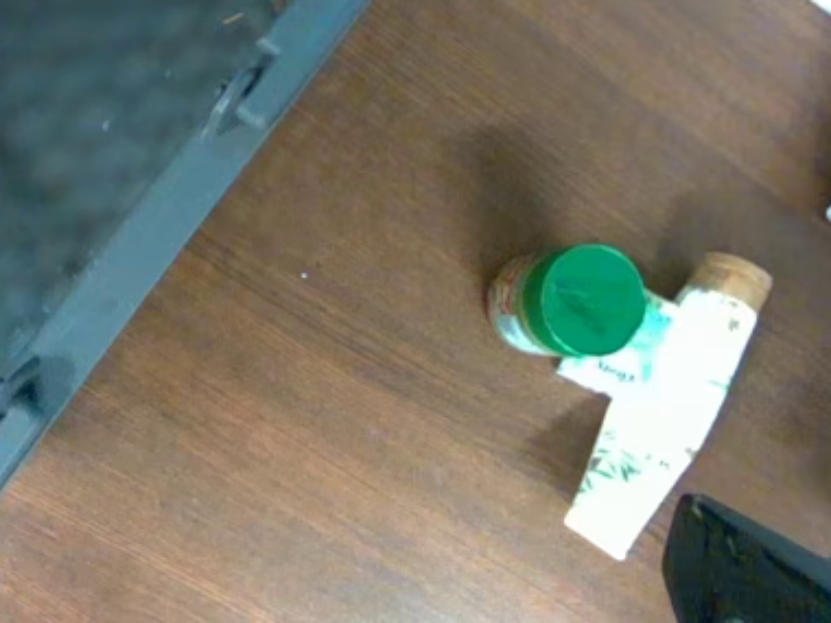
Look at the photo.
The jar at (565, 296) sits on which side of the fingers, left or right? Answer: right
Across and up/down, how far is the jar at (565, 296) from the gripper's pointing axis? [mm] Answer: right: 139mm / down: 111mm
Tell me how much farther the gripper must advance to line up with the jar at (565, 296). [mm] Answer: around 292mm
